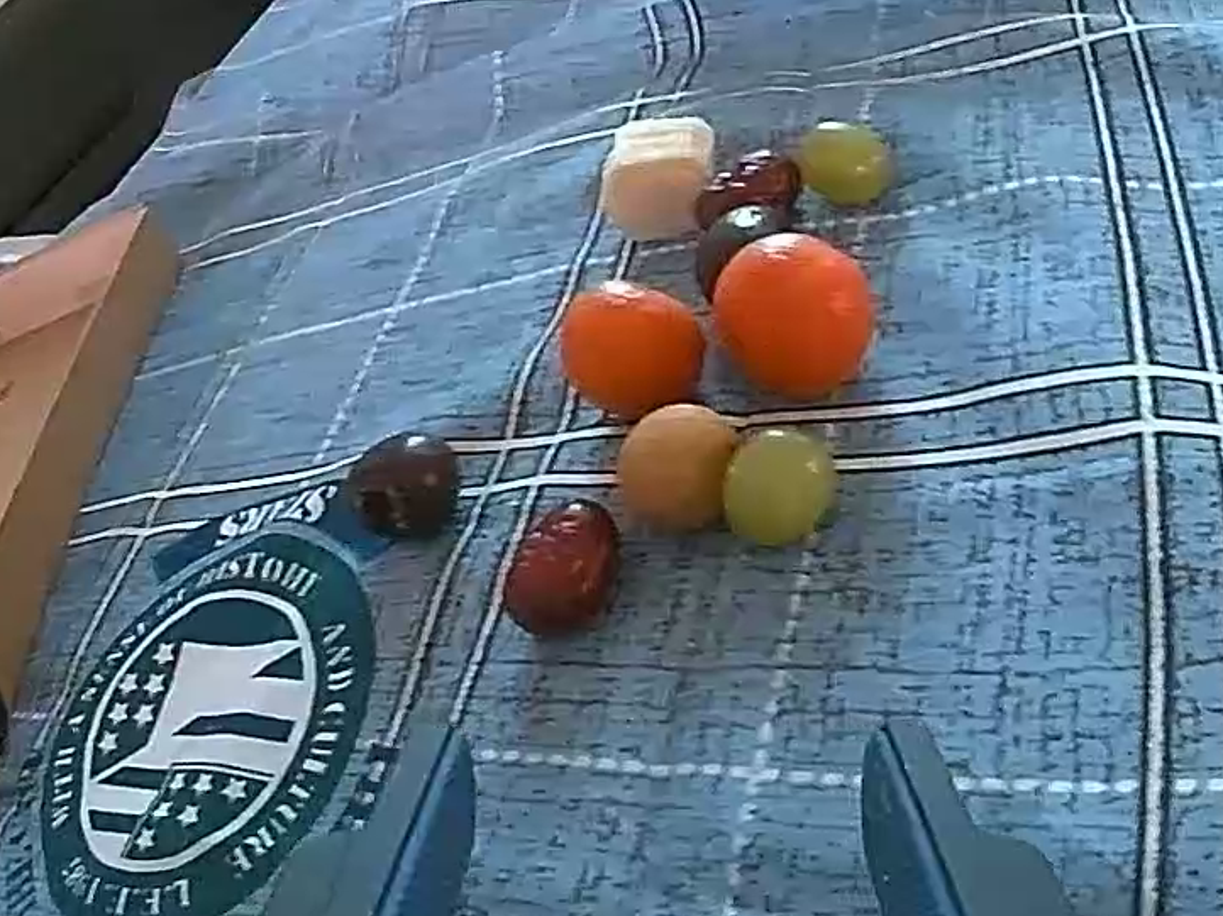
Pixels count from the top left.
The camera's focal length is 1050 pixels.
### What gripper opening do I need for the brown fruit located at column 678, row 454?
23 millimetres.

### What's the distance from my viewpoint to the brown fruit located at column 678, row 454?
210 millimetres.

